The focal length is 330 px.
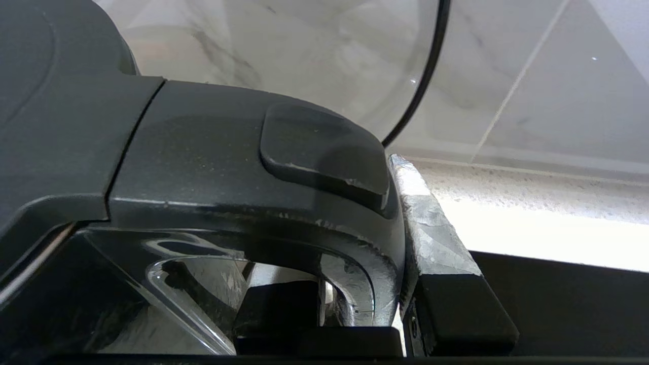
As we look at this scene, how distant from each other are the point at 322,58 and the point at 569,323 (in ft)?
0.952

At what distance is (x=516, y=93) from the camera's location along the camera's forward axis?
24.1 cm

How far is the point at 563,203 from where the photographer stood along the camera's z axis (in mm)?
322

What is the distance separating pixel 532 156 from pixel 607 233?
0.386 ft

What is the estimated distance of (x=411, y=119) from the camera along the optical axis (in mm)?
272

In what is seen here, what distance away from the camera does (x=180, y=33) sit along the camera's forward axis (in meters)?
0.227

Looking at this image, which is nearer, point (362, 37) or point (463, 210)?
point (362, 37)

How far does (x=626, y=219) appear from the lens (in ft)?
1.053

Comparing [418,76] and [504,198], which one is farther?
[504,198]

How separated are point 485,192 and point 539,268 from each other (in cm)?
8.2

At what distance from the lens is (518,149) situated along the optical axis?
288 mm

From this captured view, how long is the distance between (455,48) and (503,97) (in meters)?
0.061

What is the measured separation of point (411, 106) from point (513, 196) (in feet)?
0.497

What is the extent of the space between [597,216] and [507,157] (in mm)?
118

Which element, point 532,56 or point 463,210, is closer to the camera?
point 532,56

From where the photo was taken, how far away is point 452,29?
20.7cm

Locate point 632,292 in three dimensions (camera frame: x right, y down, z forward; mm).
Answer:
(268, 90, 284)

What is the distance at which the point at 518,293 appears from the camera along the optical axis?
28.2cm

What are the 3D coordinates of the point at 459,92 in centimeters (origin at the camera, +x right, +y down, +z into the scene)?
(10.0, -7.2, 24.5)

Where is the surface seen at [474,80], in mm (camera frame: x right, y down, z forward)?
(108, -78, 236)

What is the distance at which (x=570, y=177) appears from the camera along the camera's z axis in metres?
0.312
